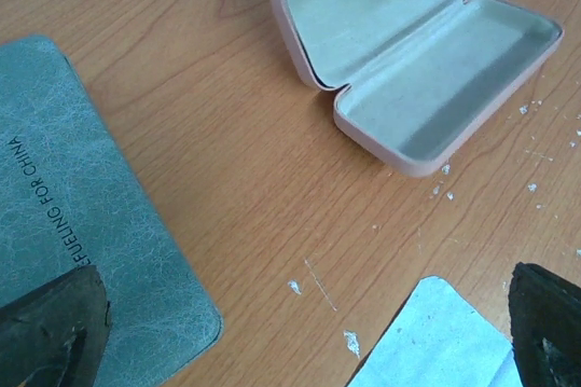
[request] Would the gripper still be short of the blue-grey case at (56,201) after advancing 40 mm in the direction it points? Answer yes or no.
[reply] yes
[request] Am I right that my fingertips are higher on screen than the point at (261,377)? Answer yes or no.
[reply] Yes.
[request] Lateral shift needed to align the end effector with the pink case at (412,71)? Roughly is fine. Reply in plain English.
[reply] About 67 mm right, I think.
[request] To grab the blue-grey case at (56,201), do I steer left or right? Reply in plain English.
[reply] Left, that's it.
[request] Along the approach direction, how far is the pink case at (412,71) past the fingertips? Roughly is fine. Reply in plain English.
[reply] 187 mm along the approach axis.
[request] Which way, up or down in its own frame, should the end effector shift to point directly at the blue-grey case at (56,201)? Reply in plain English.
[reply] Go down.
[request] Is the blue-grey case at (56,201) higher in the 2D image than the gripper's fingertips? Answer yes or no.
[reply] Yes.
